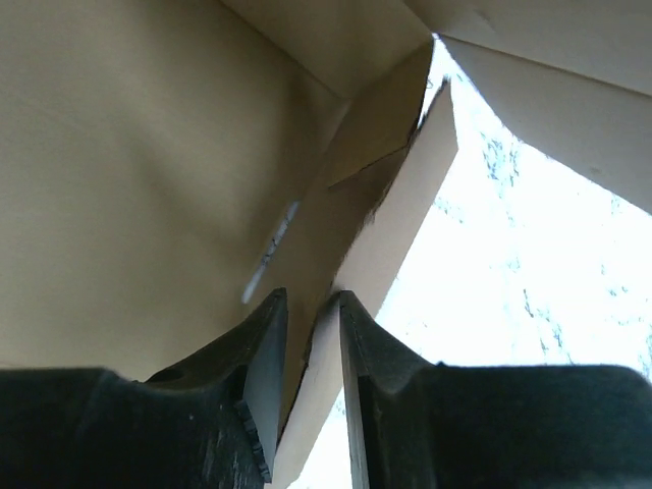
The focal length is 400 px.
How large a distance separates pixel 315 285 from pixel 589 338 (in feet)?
1.114

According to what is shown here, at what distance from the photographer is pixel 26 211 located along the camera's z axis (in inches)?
6.26

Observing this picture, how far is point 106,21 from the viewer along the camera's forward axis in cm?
16.0

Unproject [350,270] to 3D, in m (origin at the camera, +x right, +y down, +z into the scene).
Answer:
(0.008, 0.009, 0.155)

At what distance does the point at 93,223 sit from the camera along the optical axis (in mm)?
170

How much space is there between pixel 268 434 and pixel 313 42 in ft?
0.543

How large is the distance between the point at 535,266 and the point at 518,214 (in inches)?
1.98

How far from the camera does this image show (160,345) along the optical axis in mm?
192

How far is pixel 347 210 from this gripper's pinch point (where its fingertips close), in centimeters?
4.0

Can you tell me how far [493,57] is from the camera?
0.467 feet

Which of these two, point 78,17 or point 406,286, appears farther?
point 406,286

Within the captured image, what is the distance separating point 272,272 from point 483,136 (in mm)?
172

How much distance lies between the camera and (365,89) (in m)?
0.199

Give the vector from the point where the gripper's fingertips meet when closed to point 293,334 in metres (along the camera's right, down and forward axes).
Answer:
(-0.008, 0.014, 0.003)

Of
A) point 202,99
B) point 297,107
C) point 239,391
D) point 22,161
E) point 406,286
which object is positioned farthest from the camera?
point 406,286

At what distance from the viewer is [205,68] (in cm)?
18.0

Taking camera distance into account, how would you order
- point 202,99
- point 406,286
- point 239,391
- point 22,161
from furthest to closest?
point 406,286
point 202,99
point 22,161
point 239,391

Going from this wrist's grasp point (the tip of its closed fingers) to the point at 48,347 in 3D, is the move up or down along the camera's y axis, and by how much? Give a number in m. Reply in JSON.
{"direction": "down", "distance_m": 0.024}

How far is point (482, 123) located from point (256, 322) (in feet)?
0.731

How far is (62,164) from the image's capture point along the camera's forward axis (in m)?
0.162

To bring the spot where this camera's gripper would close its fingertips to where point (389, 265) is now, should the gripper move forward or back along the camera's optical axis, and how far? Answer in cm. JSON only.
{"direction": "forward", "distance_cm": 4.2}

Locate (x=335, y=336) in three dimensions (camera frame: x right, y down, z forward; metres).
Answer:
(0.003, 0.036, 0.160)

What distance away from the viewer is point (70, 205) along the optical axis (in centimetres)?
16.5

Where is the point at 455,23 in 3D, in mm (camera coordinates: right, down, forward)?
(45, -79, 140)

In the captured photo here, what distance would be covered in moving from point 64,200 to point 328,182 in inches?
4.48

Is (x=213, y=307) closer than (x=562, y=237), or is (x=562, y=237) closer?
(x=213, y=307)
